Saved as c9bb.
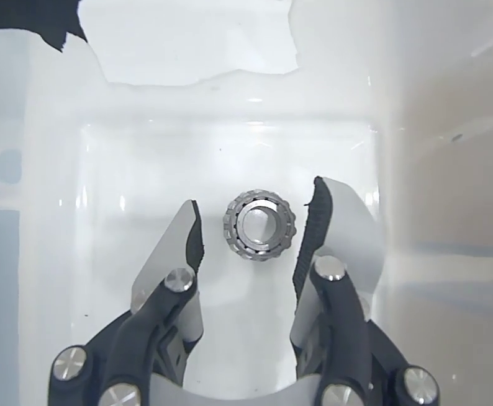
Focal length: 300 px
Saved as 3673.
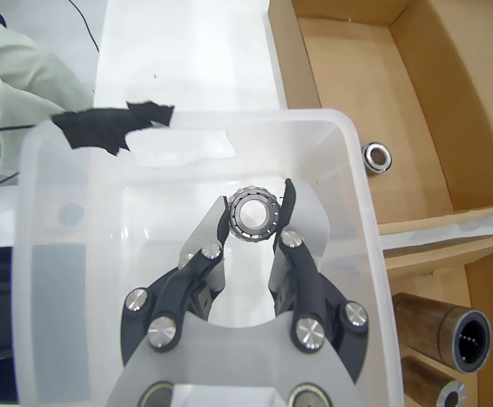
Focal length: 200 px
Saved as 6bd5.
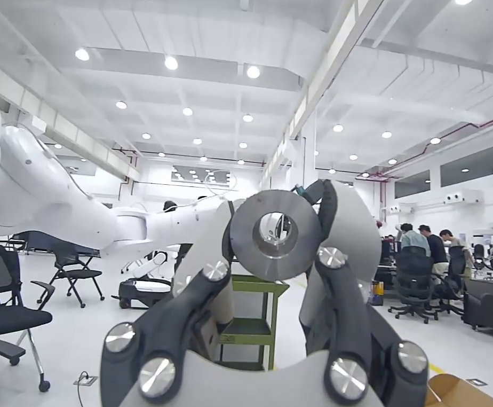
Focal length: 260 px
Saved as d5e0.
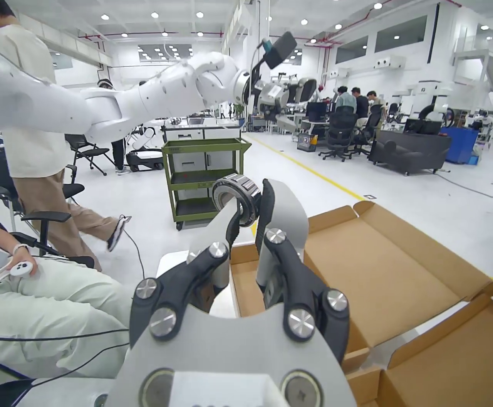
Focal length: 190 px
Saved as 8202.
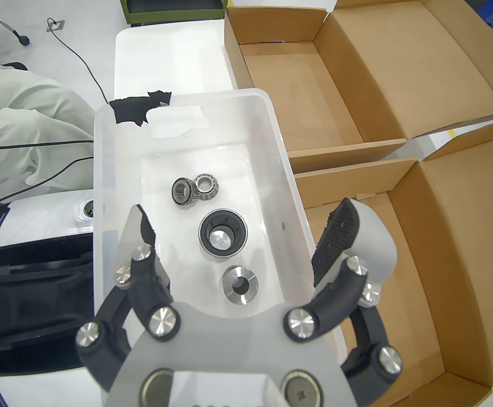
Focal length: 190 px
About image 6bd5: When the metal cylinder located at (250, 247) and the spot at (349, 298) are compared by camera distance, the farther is the metal cylinder located at (250, 247).
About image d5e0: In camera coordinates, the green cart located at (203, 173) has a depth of 176.2 cm.
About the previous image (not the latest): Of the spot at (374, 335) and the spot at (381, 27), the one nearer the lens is the spot at (374, 335).
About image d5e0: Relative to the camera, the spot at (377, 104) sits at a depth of 313.0 cm.
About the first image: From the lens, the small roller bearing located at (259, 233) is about 15.8 cm away.
